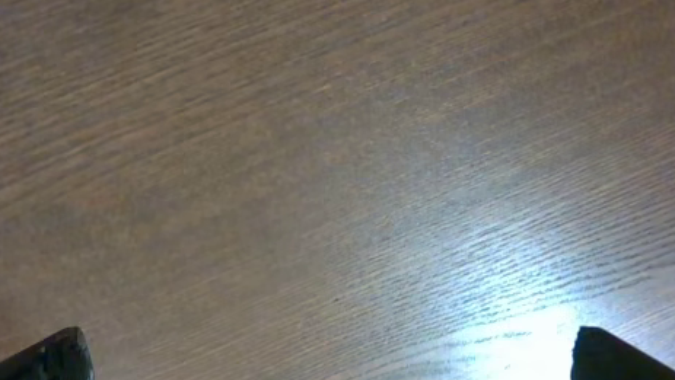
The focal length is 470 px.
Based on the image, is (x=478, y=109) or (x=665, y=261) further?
(x=665, y=261)

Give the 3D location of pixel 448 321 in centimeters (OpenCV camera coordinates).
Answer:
(5.9, 7.0, 25.8)

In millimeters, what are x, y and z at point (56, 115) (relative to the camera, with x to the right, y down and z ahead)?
(-124, -33, 202)

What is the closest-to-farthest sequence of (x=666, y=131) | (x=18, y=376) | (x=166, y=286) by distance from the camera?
(x=18, y=376)
(x=166, y=286)
(x=666, y=131)

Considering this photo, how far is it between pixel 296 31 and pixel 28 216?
149 mm

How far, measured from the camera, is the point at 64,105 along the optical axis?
202 mm

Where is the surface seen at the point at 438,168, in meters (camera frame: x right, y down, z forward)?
(0.050, -0.011, 0.238)

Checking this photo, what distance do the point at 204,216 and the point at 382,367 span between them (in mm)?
125

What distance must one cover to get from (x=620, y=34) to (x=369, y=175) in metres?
0.145

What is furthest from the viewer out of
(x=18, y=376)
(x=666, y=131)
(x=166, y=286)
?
(x=666, y=131)

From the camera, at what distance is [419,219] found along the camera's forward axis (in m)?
0.242

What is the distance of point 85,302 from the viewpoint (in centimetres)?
22.2

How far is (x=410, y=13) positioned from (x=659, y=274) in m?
0.206

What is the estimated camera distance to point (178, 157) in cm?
21.5

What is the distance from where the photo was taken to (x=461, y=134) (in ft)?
0.773

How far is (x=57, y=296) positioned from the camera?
0.220 m

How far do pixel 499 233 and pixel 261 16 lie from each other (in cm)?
16.1

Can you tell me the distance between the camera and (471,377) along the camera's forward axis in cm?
26.8

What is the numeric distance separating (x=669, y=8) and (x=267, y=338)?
26.3 cm

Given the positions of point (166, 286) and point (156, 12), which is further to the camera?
point (166, 286)

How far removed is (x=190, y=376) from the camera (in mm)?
240

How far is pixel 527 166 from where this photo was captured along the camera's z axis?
246 mm

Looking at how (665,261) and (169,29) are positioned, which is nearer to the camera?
(169,29)
